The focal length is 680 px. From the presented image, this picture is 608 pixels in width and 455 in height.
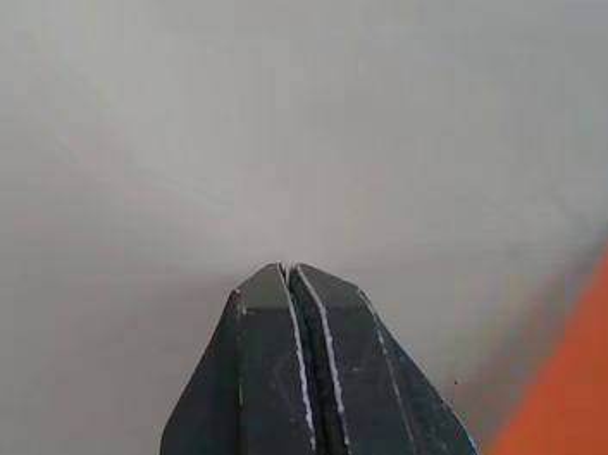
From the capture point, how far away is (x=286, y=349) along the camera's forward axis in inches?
2.71

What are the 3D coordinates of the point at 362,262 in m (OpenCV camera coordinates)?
(0.009, 0.006, 0.109)

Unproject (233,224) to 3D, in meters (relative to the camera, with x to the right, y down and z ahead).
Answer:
(-0.011, 0.000, 0.106)

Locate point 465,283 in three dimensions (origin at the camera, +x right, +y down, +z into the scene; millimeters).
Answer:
(25, 9, 109)

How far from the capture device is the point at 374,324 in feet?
0.245

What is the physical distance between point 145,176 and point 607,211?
77 millimetres

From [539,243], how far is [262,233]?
0.147ft

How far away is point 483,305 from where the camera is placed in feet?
0.352

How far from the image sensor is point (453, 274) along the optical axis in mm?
109

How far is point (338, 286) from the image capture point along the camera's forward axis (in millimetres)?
84

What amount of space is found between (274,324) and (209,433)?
1.4 centimetres

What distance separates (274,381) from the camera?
0.065 m

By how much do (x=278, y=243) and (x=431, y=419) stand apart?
45 millimetres

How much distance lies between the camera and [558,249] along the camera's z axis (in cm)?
11.3

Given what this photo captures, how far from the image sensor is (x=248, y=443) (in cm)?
6.0

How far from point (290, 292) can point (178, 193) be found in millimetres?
36

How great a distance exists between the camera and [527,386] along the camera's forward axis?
0.102m
